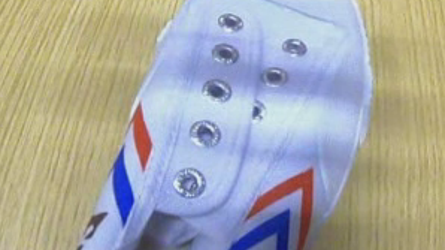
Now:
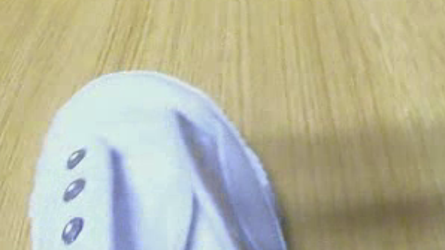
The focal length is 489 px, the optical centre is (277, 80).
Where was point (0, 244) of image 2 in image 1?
[145, 8]
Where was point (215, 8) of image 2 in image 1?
out of view
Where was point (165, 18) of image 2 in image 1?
out of view
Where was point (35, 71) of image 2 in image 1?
out of view
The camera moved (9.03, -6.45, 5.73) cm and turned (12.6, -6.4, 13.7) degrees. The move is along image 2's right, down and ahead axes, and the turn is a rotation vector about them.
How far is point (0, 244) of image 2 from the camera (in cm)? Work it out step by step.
Match in image 1: (145, 8)
Lens distortion: too large to triangulate
Estimated depth ~ 19.6 cm
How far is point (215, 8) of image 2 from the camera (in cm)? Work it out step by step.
Match in image 1: out of view, so can't triangulate
Estimated depth ~ 32.2 cm
